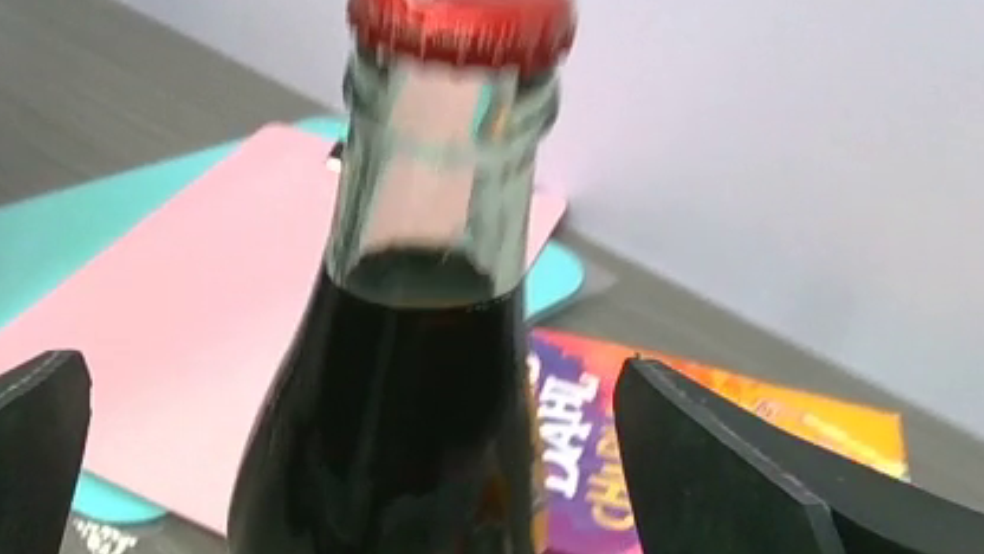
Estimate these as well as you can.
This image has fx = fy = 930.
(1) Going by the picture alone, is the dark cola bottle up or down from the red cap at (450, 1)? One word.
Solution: Down.
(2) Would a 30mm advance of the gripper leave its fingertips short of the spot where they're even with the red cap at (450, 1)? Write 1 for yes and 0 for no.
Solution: 0
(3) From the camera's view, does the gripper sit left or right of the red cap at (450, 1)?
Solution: Left.
